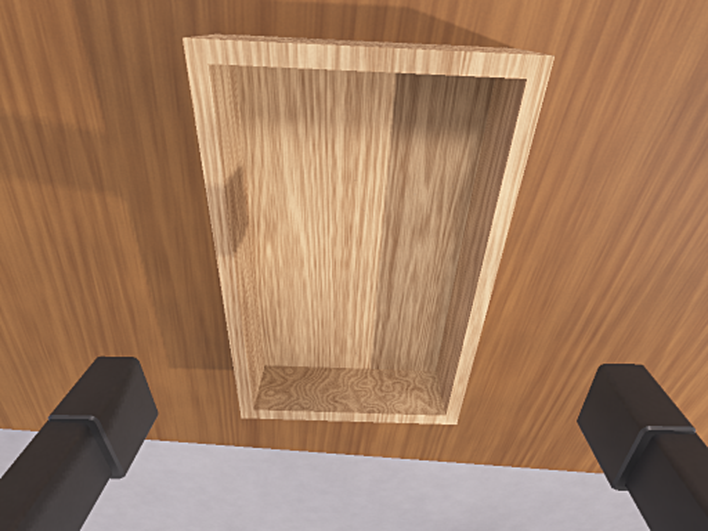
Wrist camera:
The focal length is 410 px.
1. What is the distance between the camera and the tray @ column 358, row 215 (mm)? Use a full sentence.
Along the camera's viewing axis, the tray @ column 358, row 215 is 166 millimetres out.
2. Is it the spot at column 564, row 197 or the spot at column 235, row 452 that's closer to the camera? Use a full sentence.
Of the spot at column 564, row 197 and the spot at column 235, row 452, the one in front from the camera's view is the spot at column 564, row 197.
3. Tell me how far into the scene the spot at column 410, row 28 sits, measured from the camera. (Unit: mm) Use a full sentence.
From the viewpoint of this photo, the spot at column 410, row 28 is 134 millimetres away.
